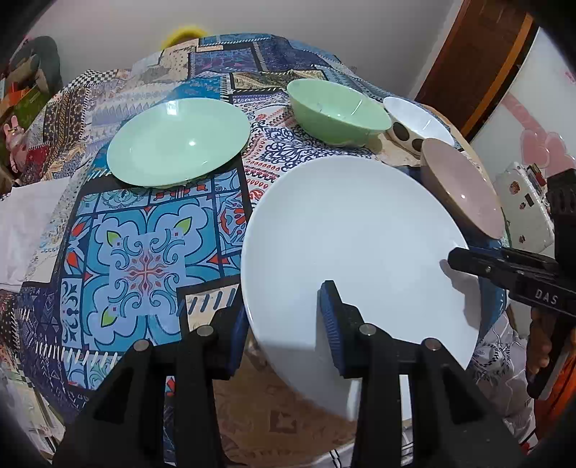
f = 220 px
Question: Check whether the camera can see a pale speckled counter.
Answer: No

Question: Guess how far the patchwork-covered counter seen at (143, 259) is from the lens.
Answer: 0.154 m

